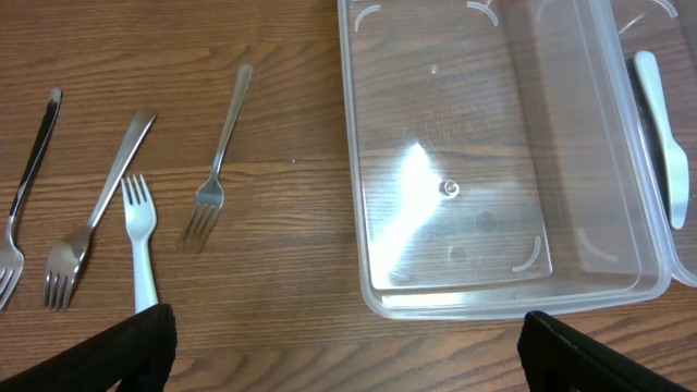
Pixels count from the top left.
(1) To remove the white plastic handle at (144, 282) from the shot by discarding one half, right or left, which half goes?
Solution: left
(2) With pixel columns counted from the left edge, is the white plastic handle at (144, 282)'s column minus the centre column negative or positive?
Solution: negative
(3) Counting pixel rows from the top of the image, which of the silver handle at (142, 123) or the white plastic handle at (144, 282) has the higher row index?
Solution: the white plastic handle
